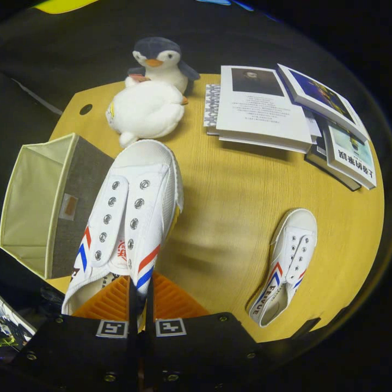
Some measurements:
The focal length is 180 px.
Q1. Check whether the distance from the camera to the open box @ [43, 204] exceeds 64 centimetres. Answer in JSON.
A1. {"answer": false}

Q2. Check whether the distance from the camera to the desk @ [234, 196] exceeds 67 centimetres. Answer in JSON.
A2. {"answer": false}

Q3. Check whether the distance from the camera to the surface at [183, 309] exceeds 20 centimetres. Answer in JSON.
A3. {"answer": false}

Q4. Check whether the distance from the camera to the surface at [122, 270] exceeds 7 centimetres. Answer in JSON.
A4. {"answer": true}

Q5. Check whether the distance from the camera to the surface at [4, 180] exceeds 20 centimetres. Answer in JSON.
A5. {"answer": true}

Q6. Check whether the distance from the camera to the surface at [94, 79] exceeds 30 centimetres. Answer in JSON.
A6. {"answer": true}

